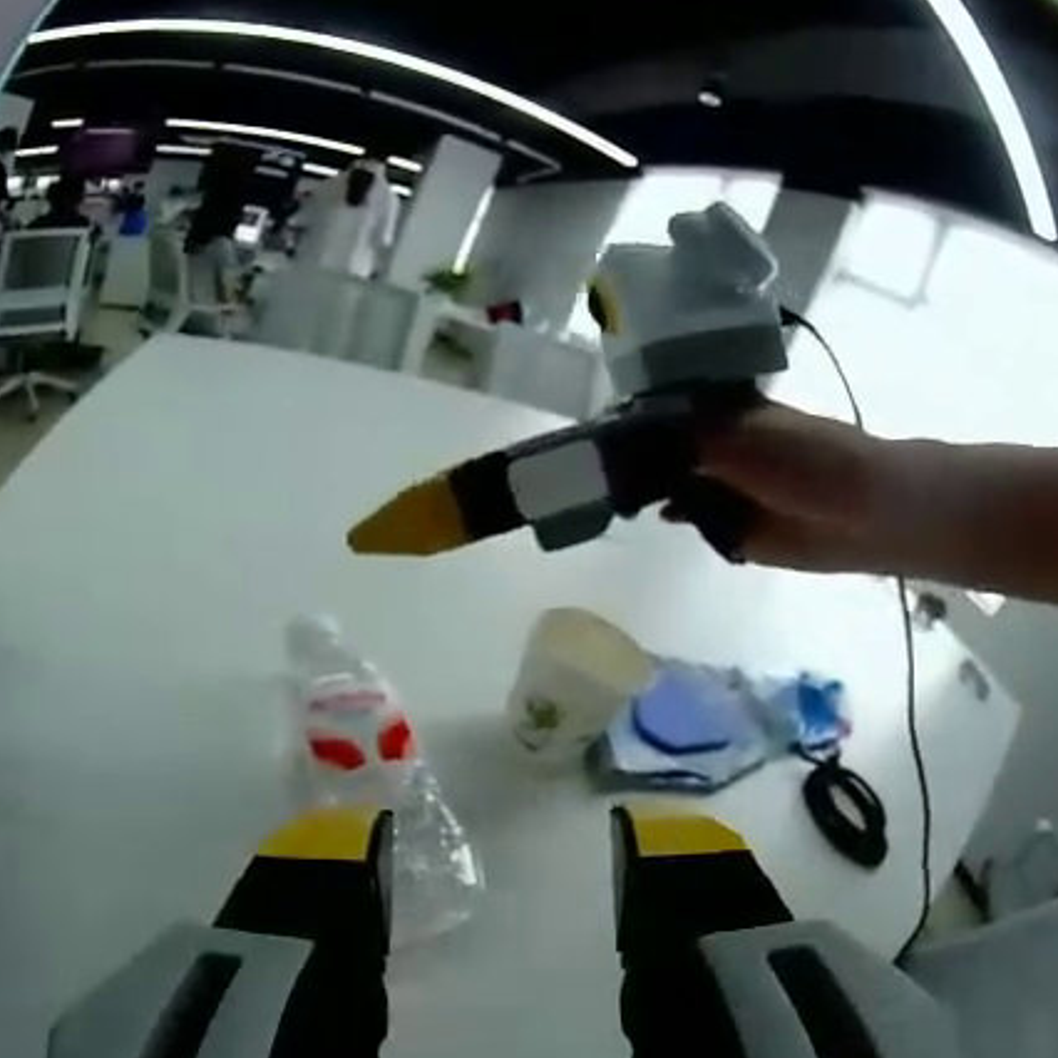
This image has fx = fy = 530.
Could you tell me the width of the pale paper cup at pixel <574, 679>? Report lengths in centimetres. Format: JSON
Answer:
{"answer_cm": 8.6}
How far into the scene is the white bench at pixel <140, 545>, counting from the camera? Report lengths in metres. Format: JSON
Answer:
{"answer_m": 0.329}
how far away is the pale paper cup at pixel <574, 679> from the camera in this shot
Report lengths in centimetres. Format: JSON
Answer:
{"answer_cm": 26.3}
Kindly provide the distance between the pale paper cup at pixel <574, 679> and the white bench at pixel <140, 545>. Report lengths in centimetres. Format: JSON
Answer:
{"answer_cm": 31.9}
